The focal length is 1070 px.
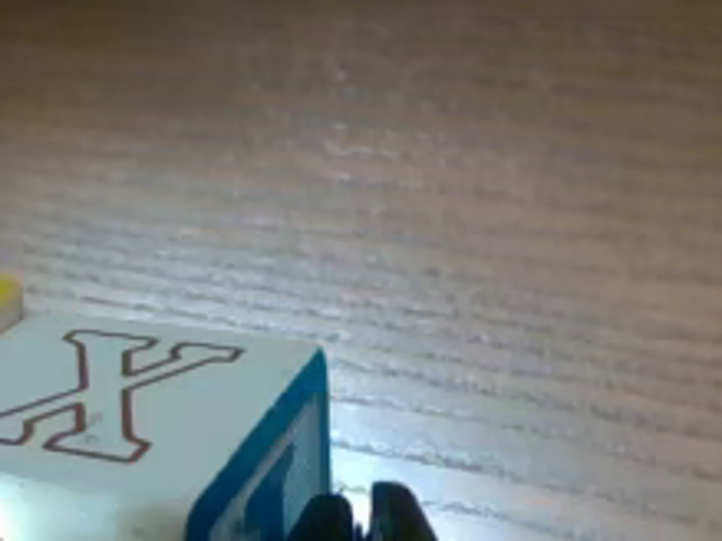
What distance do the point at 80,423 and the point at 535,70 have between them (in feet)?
0.444

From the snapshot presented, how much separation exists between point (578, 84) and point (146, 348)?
12.3 centimetres

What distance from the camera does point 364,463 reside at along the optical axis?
0.704 ft

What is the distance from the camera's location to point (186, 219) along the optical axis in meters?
0.212

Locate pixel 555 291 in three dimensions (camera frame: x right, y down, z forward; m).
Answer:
(0.037, 0.004, 0.206)

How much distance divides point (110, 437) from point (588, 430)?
13.9cm

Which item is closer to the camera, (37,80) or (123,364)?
(123,364)

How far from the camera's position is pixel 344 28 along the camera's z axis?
0.666ft

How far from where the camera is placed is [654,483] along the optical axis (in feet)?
0.684

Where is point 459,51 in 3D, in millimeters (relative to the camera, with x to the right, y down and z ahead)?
(19, -42, 201)

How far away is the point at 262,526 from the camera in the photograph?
8.8 cm

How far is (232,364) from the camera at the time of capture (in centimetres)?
9.9

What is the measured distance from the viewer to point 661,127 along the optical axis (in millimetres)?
199

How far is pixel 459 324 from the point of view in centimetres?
20.8

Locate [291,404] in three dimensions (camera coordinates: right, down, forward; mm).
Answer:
(-6, 12, 95)

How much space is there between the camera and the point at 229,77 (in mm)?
207

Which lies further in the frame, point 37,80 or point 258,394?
point 37,80

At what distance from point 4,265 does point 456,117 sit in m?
0.096

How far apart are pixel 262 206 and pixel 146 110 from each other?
30 millimetres

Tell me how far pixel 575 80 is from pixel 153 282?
9.1 cm
